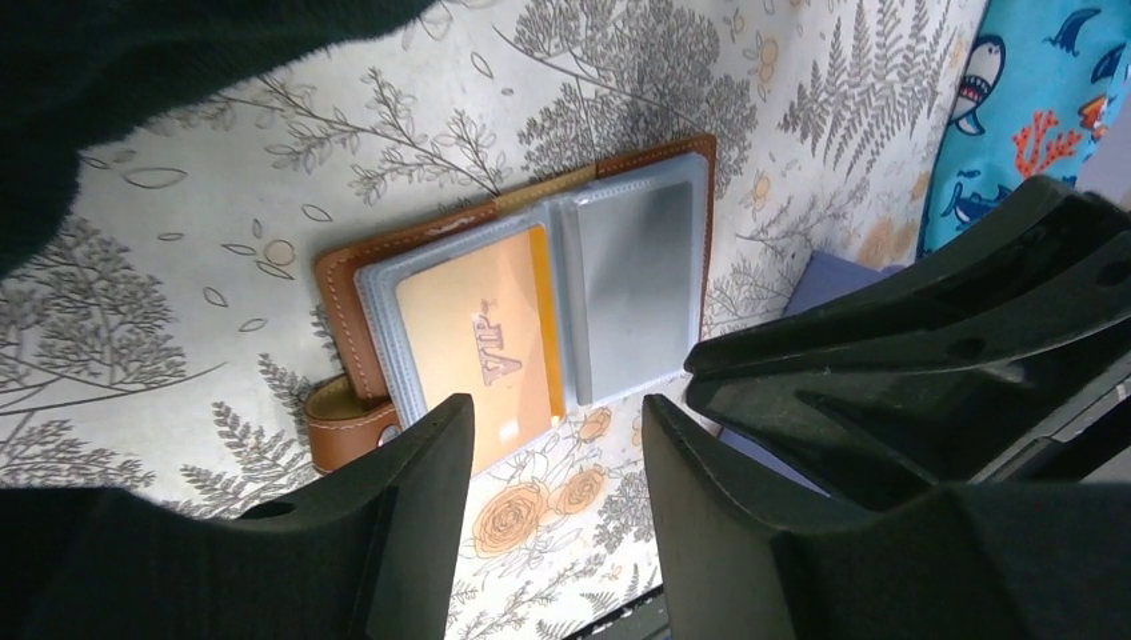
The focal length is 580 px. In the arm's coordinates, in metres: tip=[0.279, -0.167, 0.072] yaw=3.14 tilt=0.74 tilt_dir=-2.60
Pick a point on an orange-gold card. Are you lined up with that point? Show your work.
Orange-gold card: pixel (476, 300)
Going straight down, the gripper lands at: (468, 326)
Error right in the image ≈ 0.004 m
Error up in the image ≈ 0.008 m
Image right, in the arm's axes = (cos(yaw), sin(yaw)) = (cos(3.14), sin(3.14)) = (-1.000, 0.002)
Image up, in the arm's axes = (-sin(yaw), cos(yaw)) = (-0.002, -1.000)
Move = error right · image right + error up · image up = 0.004 · (-1.000, 0.002) + 0.008 · (-0.002, -1.000) = (-0.004, -0.008) m
New position = tip + move = (0.279, -0.167) + (-0.004, -0.008) = (0.275, -0.175) m
Length of the move = √((-0.004)² + (-0.008)²) = 0.009 m
Lined up (within 0.02 m)? 0.009 < 0.02, so yes
